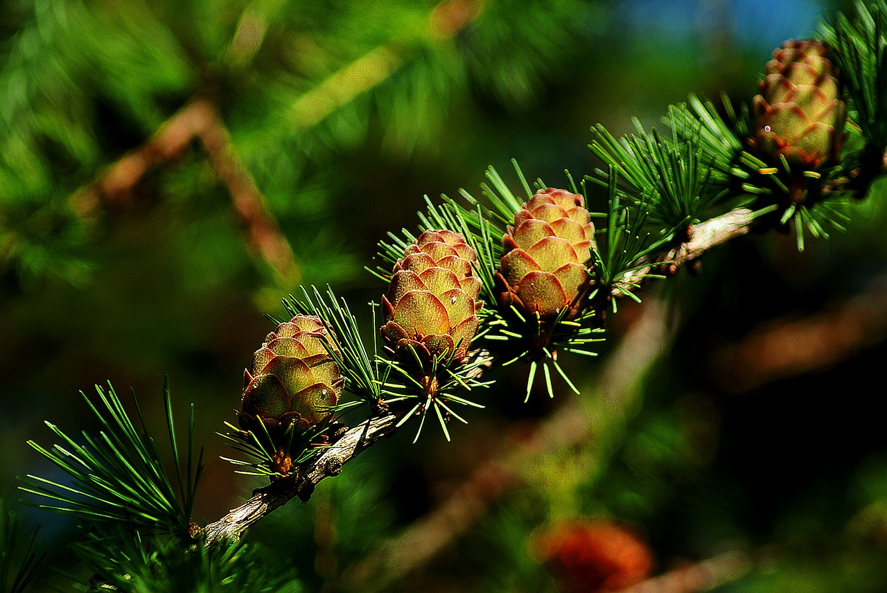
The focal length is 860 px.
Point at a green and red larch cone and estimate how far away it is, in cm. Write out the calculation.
Position in the image: (291, 384)
Endpoints: (275, 469), (314, 316)
Size in pixels = sqrt((314 - 275)^2 + (469 - 316)^2) = 158 px
True size: about 3.2 cm
Depth = focal length * true size / size in pixels = 860 * 3.2 / 158 = 17.4 cm
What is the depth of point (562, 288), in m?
0.187
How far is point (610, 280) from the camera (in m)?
0.190
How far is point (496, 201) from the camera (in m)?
0.213
